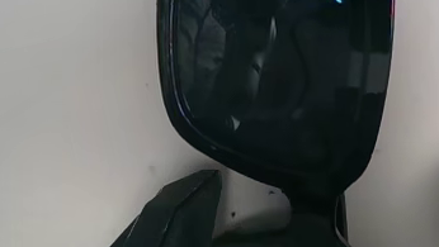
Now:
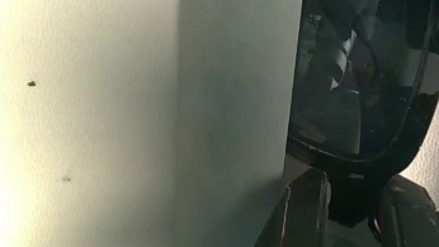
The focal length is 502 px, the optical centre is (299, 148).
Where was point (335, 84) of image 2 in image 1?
moved
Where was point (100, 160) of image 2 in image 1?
out of view
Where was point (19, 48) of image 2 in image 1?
out of view
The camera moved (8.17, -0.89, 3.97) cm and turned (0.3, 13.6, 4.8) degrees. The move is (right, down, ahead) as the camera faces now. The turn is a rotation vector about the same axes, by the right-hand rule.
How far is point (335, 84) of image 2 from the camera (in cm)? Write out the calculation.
In image 1: it moved, so can't triangulate
Estimated depth ≈ 11.5 cm
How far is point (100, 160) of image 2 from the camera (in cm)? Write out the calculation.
In image 1: out of view, so can't triangulate
Estimated depth ≈ 12.6 cm
